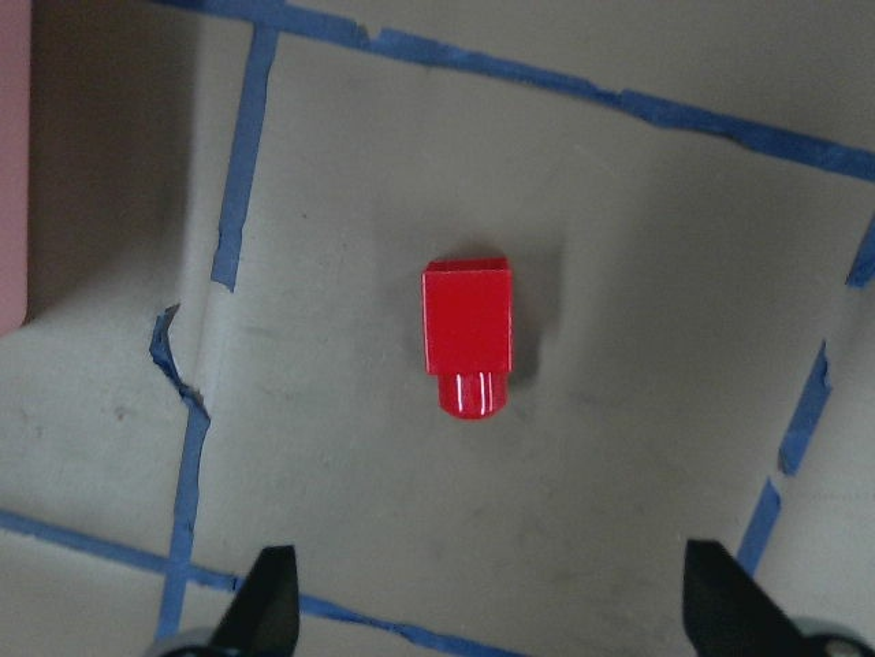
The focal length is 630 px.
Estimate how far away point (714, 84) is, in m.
0.224
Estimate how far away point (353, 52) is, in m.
0.231
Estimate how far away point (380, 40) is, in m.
0.229
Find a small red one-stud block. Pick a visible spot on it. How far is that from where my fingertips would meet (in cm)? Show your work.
Where the fingertips would meet: at (488, 562), depth ~ 16.0 cm
Small red one-stud block: at (469, 337), depth ~ 21.9 cm
Ahead = object depth - fingertip depth = 21.9 - 16.0 = 5.9 cm
Right of the fingertips ~ -0.3 cm
Down from the fingertips ~ -5.5 cm
Straight-line distance = sqrt(ahead**2 + right**2 + down**2) = sqrt(5.9**2 + (-0.3)**2 + (-5.5)**2) = 8.1 cm
